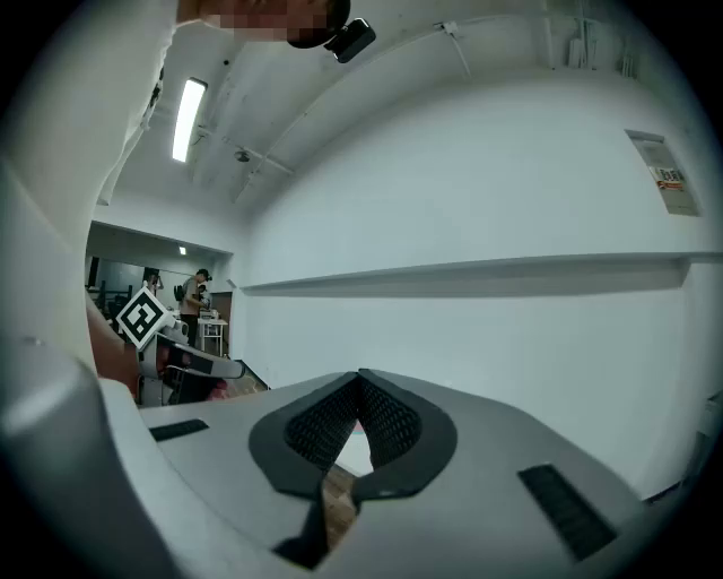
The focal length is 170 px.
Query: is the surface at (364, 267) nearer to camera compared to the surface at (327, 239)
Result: Yes
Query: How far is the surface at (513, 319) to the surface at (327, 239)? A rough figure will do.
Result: Between the surface at (513, 319) and the surface at (327, 239), the distance is 1.3 metres.
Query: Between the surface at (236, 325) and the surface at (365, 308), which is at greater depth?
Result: Of the surface at (236, 325) and the surface at (365, 308), the one farther from the camera is the surface at (236, 325).
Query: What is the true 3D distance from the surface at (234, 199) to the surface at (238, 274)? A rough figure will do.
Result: The segment joining the surface at (234, 199) and the surface at (238, 274) has a length of 1.5 metres.
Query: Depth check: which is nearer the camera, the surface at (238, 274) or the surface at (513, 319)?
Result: From the camera's viewpoint, the closer of the surface at (238, 274) and the surface at (513, 319) is the surface at (513, 319).
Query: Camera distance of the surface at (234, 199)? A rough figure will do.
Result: Relative to the camera, the surface at (234, 199) sits at a depth of 2.7 metres.
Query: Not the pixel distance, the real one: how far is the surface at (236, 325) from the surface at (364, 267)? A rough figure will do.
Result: From the surface at (236, 325) to the surface at (364, 267) it is 3.1 metres.
